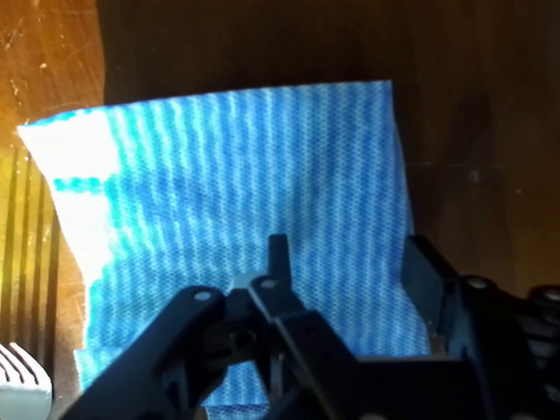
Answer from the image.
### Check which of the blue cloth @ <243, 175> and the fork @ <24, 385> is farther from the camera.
I think the fork.

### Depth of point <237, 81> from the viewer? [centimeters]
It's roughly 16.4 centimeters from the lens.

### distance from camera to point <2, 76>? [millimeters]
Around 164 millimeters.

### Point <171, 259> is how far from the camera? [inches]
I'd say 6.8 inches.

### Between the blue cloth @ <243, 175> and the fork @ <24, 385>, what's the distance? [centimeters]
Approximately 15.3 centimeters.

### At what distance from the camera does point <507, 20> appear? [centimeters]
About 15.9 centimeters.

